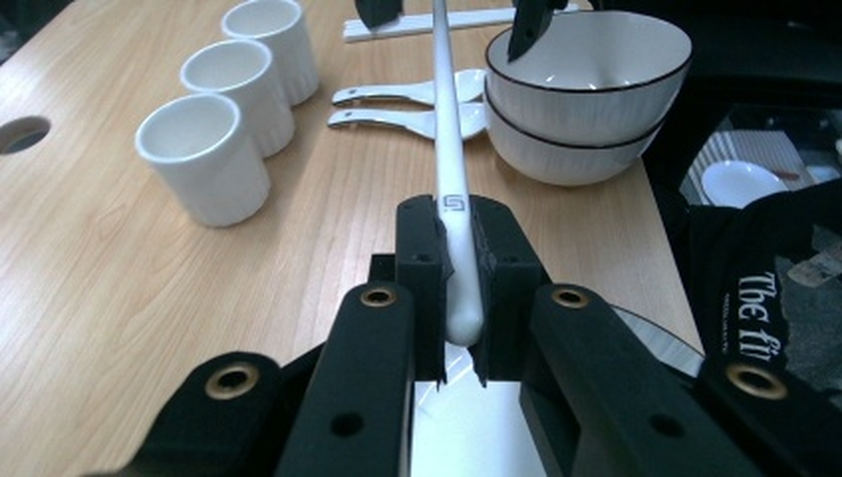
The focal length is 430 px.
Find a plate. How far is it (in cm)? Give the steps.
Position in the image: (737, 181)
Edges: (703, 184), (783, 184)
Span in pixels = 783 − 703 = 80 px
Actual span ≈ 19.3 cm
Depth = focal length × actual span / span in pixels = 430 × 19.3 / 80 = 103.7 cm
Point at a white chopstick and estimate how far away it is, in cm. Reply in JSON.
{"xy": [465, 315], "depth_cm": 8.8}
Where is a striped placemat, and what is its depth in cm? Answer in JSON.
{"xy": [763, 148], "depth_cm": 116.9}
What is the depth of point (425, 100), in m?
0.356
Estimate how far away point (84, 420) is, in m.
0.224
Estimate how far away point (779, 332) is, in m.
0.264
